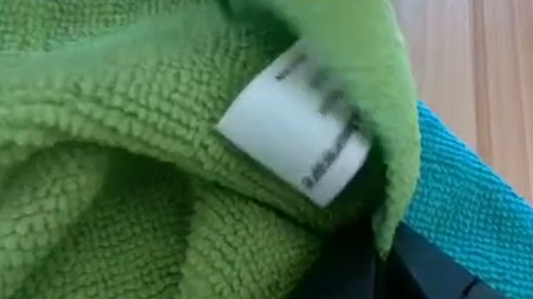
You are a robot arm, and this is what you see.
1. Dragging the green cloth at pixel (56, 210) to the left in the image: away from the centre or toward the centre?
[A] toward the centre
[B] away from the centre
[B]
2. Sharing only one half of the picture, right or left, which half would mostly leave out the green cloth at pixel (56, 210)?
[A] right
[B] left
[A]
